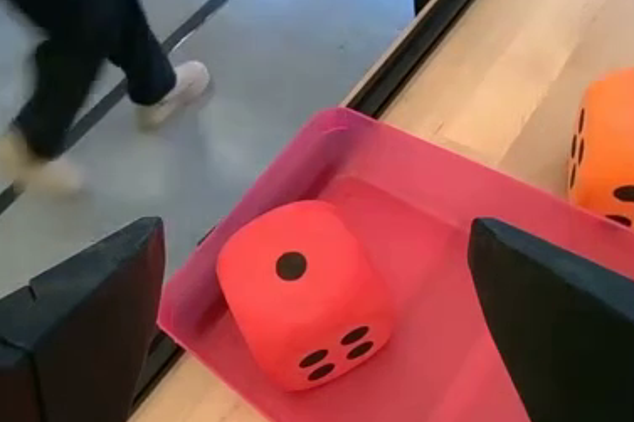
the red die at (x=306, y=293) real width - 7.8 centimeters
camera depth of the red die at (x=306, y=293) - 28.1 centimeters
